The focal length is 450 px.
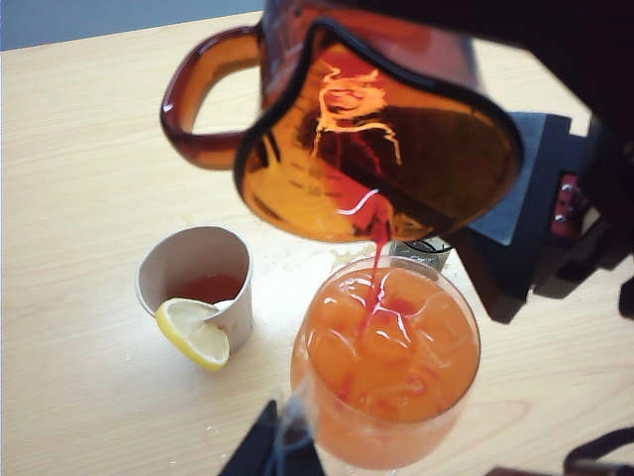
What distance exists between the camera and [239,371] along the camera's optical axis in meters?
0.354

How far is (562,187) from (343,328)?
0.088 meters

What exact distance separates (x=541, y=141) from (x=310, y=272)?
28.9cm

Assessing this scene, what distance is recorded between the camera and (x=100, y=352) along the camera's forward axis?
36.2cm

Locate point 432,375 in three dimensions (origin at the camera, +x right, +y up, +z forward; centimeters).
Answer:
(3.8, -4.8, 16.0)

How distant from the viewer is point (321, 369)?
0.161 metres

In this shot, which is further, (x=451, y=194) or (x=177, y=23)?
(x=177, y=23)

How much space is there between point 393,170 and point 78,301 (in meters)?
0.367

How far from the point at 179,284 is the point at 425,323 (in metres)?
0.229

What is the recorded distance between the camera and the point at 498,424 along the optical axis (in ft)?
1.097

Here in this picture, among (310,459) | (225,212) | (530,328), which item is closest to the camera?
(310,459)

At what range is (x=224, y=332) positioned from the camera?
30.3 centimetres

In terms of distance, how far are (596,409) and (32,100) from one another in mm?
644

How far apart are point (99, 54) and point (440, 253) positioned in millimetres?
498

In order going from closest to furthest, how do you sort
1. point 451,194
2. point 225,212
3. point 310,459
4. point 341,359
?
point 310,459 → point 451,194 → point 341,359 → point 225,212

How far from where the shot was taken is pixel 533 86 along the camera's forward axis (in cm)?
54.3

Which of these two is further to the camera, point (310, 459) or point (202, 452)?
point (202, 452)

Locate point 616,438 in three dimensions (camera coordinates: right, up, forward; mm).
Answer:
(213, -146, 329)

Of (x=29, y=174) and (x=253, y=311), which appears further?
(x=29, y=174)

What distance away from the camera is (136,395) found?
0.344 m

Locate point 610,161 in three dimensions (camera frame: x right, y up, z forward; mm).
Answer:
(55, 15, 87)

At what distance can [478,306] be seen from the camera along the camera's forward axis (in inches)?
15.20

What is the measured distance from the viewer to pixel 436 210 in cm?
11.0
